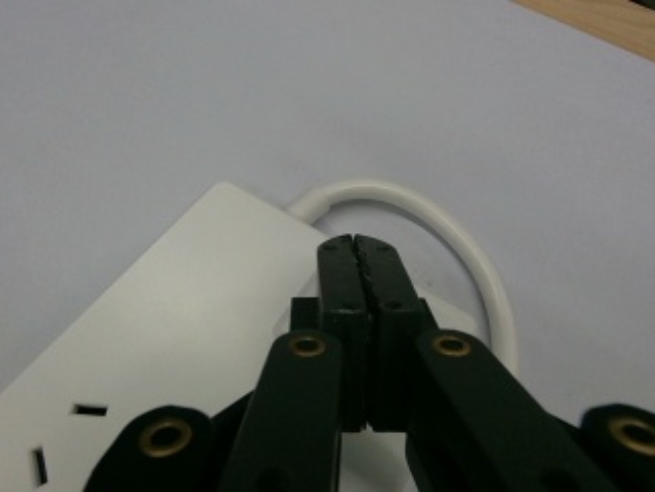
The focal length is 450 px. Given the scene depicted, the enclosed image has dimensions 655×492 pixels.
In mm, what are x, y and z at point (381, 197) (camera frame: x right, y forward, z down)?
(19, 156, -17)

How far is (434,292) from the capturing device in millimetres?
145

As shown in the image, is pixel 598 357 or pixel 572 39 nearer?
pixel 598 357

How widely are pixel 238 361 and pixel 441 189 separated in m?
0.102

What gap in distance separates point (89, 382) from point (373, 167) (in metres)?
0.120

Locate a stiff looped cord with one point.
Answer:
(453, 232)

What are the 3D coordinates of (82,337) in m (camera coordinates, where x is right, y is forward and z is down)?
(-0.059, 0.105, 0.022)

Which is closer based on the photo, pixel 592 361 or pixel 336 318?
pixel 336 318

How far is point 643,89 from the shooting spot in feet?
0.678

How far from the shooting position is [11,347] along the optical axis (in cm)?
12.7

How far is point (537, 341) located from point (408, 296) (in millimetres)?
80

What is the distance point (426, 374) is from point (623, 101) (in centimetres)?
19.9

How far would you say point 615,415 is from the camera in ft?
0.190

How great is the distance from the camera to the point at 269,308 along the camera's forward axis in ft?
0.365

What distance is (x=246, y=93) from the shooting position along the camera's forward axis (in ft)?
0.628

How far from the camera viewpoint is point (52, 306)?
0.134 m

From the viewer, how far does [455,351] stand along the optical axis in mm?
69

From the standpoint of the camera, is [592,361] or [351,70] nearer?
[592,361]
